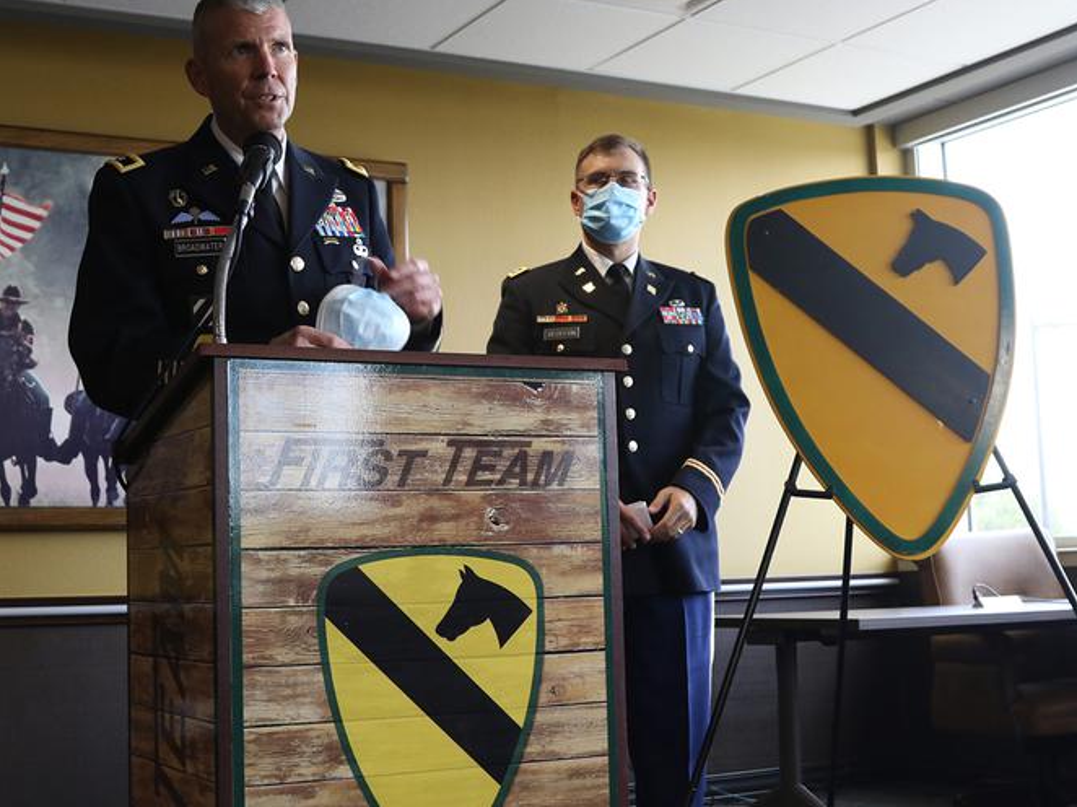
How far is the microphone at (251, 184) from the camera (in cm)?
171.3
